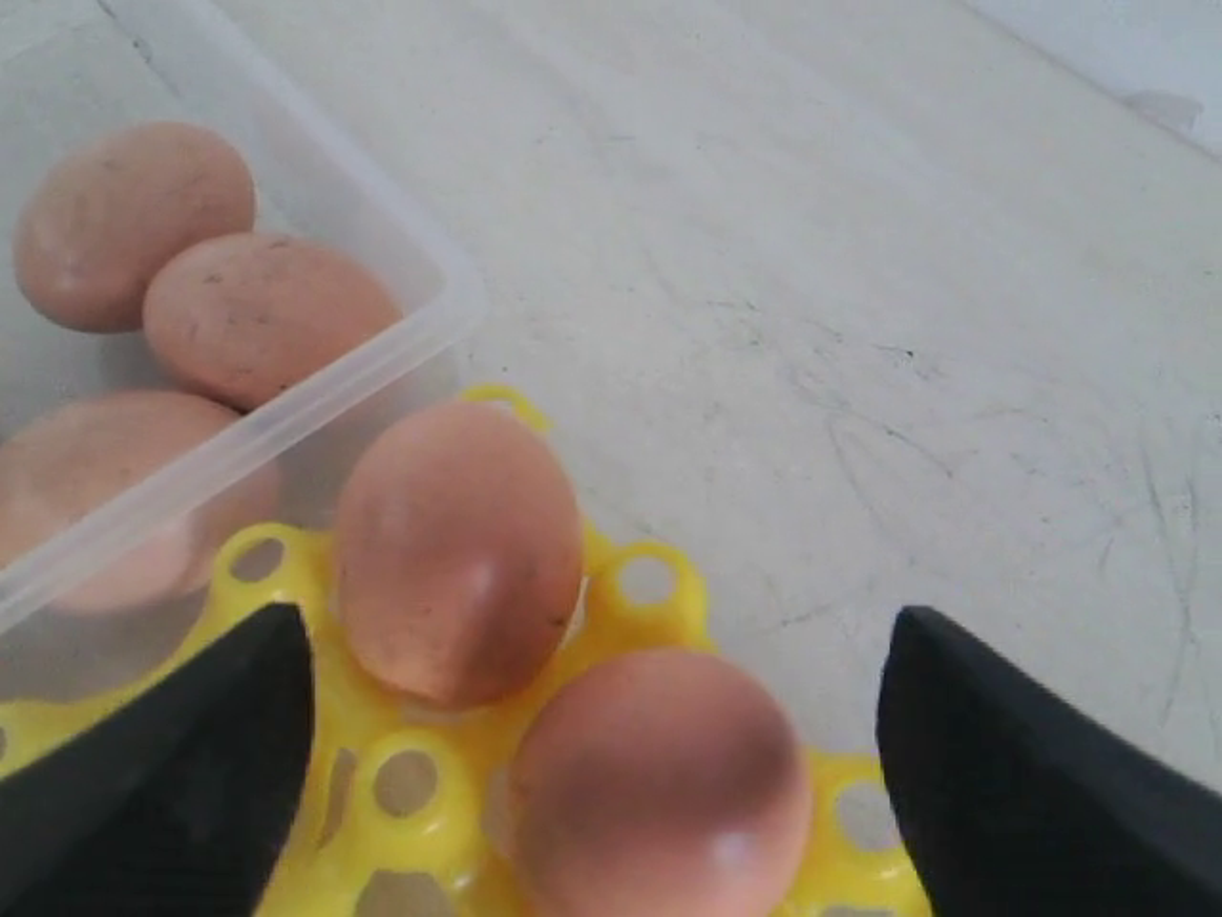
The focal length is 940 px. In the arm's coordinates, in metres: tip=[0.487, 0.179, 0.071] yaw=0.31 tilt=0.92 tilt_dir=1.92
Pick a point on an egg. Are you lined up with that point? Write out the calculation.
Egg: pixel (659, 784)
Going straight down, the gripper lands at: (605, 689)
Gap right in the image: about 0.007 m
Gap up in the image: about -0.012 m
Image right, in the arm's axes = (cos(yaw), sin(yaw)) = (cos(0.31), sin(0.31)) = (0.952, 0.305)
Image up, in the arm's axes = (-sin(yaw), cos(yaw)) = (-0.305, 0.952)
Move = gap right * image right + gap up * image up = 0.007 * (0.952, 0.305) + (-0.012) * (-0.305, 0.952) = (0.010, -0.009) m
Target = tip + move = (0.487, 0.179) + (0.010, -0.009) = (0.497, 0.170) m
Length of the move = sqrt(0.010^2 + (-0.009)^2) = 0.013 m
Lined up (within 0.02 m)? 0.013 < 0.02, so yes
